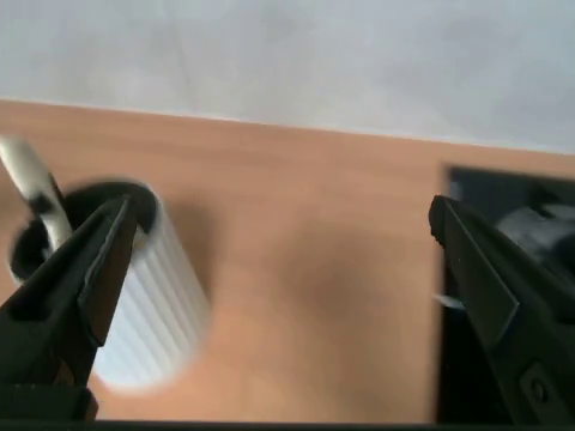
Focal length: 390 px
The depth of pixel [19, 399] is 61 millimeters.
The range from the camera to pixel [537, 104] is 628 millimeters.
Pixel [506, 212] and pixel [19, 399] are 629 millimeters apart.
